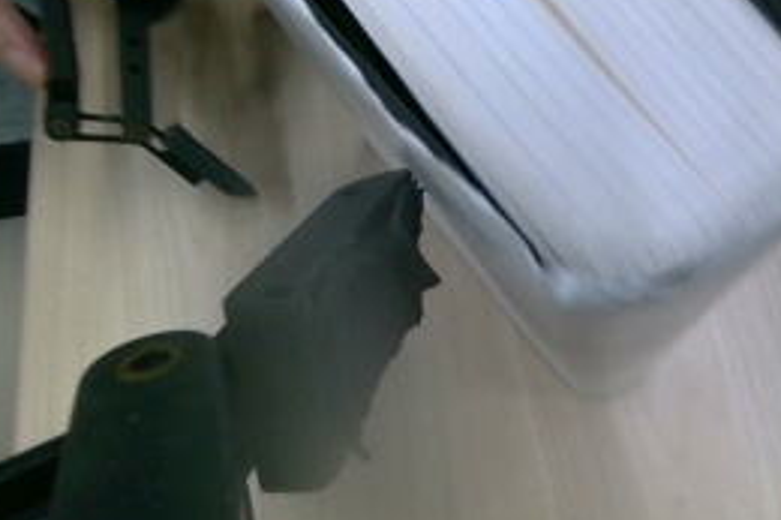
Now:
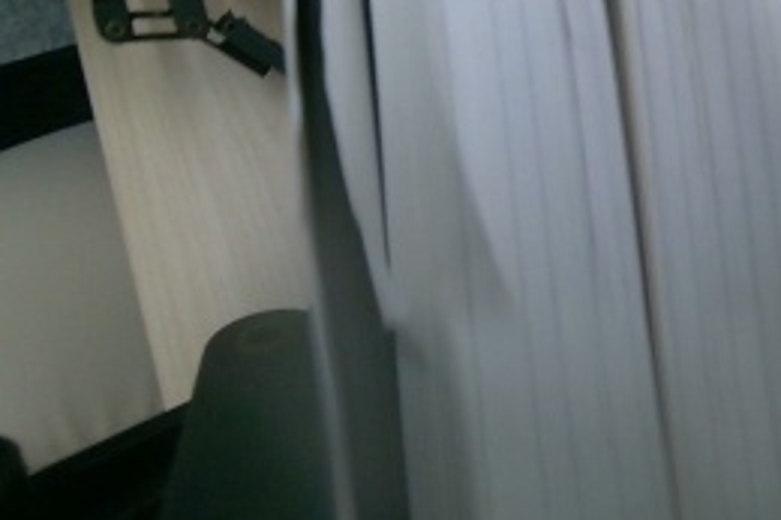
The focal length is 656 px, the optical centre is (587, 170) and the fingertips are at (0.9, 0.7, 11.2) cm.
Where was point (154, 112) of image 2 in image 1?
[89, 211]
